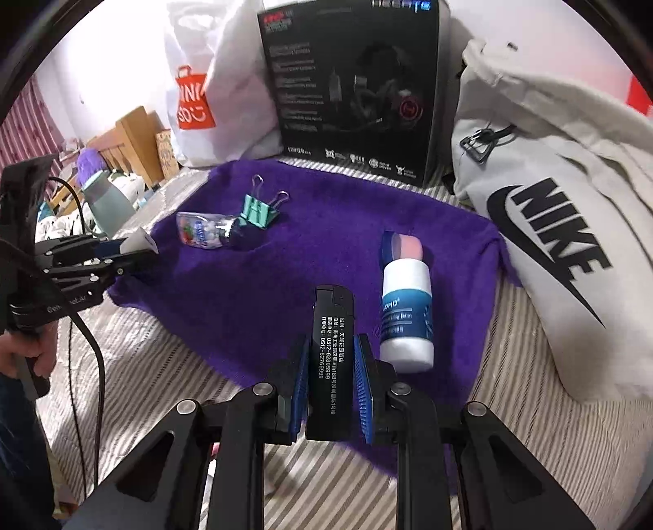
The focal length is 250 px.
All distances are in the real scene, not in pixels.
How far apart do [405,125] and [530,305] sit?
223 mm

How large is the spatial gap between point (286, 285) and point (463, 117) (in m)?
0.25

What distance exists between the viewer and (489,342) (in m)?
0.17

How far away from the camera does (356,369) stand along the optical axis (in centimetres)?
10.3

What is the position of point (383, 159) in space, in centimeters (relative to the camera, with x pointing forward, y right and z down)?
(27.7, 6.3, -14.3)

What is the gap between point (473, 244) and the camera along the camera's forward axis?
193mm

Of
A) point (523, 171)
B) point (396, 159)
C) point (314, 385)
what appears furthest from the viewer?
point (396, 159)

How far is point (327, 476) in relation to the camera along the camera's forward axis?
0.13 meters

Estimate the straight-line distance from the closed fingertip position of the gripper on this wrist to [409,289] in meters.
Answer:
0.07

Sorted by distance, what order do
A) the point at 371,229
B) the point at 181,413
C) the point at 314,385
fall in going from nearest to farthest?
the point at 181,413 < the point at 314,385 < the point at 371,229

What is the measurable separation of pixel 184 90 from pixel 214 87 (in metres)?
0.06

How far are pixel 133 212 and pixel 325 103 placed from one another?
0.66 metres

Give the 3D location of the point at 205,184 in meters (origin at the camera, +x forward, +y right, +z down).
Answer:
(0.277, -0.162, -0.118)

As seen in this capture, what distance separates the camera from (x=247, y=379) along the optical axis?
0.453 ft

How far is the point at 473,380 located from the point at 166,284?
29.0 centimetres

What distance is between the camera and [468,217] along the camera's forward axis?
19.8 cm

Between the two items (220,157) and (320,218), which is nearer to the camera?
(320,218)

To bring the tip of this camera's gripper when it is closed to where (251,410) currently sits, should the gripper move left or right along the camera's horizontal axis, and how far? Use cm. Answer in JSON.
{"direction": "left", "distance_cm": 2.5}

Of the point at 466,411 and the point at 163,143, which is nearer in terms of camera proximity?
the point at 466,411

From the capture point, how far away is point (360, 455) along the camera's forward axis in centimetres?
13.6

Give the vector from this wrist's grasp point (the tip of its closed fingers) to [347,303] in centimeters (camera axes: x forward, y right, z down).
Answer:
(0.0, 0.7, -2.3)

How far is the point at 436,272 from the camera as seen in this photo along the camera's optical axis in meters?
0.21

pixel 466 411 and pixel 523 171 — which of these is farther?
pixel 523 171

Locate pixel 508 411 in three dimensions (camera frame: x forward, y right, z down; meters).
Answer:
(0.135, 0.135, 0.103)

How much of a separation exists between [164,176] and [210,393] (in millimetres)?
863

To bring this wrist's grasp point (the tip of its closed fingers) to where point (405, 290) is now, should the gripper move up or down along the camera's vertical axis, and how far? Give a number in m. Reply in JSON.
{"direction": "up", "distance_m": 0.028}

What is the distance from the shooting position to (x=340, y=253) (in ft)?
0.75
